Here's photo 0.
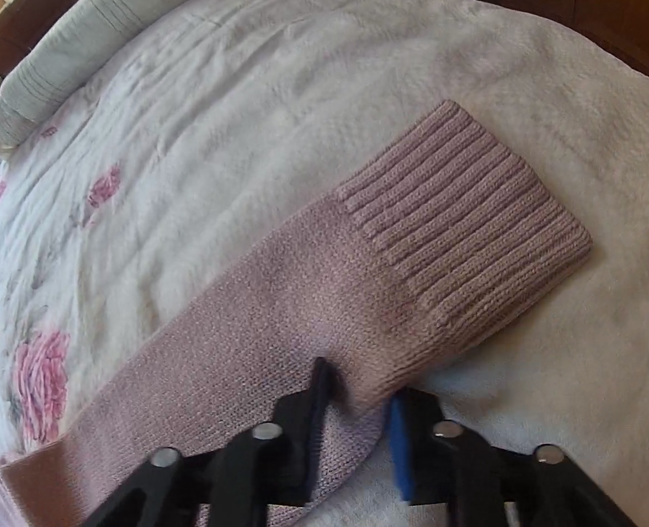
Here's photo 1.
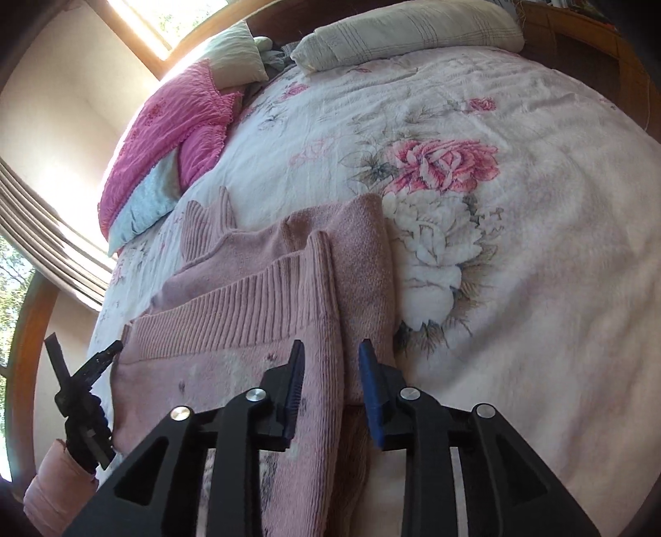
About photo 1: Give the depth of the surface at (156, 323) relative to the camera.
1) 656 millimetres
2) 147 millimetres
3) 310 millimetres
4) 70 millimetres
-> 3
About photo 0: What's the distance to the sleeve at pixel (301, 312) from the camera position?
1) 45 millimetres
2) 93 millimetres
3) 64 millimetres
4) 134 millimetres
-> 4
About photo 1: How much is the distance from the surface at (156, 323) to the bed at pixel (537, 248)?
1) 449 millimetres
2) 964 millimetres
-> 1
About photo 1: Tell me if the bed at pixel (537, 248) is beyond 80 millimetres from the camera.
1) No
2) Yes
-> 2
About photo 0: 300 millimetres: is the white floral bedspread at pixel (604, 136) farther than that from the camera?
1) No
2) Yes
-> 1
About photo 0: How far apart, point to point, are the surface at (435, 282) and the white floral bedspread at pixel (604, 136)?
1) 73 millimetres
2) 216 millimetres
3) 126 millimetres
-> 3
